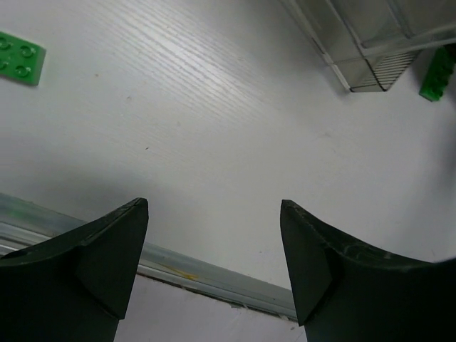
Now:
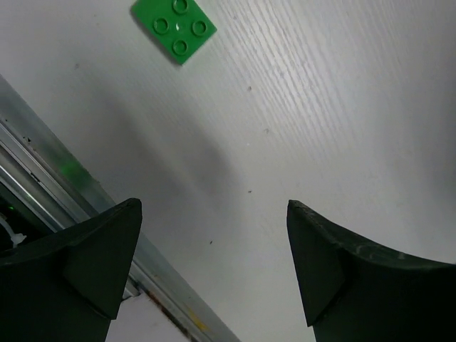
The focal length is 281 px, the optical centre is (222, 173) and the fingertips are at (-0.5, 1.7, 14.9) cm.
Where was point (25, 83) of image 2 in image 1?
out of view
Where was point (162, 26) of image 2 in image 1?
out of view
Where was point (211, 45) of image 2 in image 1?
[49, 59]
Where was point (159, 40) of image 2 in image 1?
[2, 73]
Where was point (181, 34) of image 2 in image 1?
[15, 61]
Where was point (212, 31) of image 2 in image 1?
[39, 48]
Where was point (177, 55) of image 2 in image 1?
[23, 77]
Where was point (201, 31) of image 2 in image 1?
[29, 52]
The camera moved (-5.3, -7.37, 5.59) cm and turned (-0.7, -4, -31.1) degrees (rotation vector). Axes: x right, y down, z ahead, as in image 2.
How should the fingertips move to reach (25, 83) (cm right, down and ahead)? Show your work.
Same point in image 1: out of view, so can't triangulate
Depth by eye: about 18.8 cm
Right of the camera: about -13.4 cm
Down from the camera: about -6.2 cm
Offset = (right, down, depth) - fingertips = (-13.4, -6.2, 18.8) - (-0.5, 1.7, 14.9) = (-12.9, -7.9, 3.9) cm
Is that point where the fingertips would close? no
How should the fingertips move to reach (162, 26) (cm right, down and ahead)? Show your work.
Same point in image 1: out of view, so can't triangulate
Depth by eye: about 16.7 cm
Right of the camera: about -3.6 cm
Down from the camera: about -8.9 cm
Offset = (right, down, depth) - fingertips = (-3.6, -8.9, 16.7) - (-0.5, 1.7, 14.9) = (-3.1, -10.6, 1.8) cm
Is that point where the fingertips would close? no
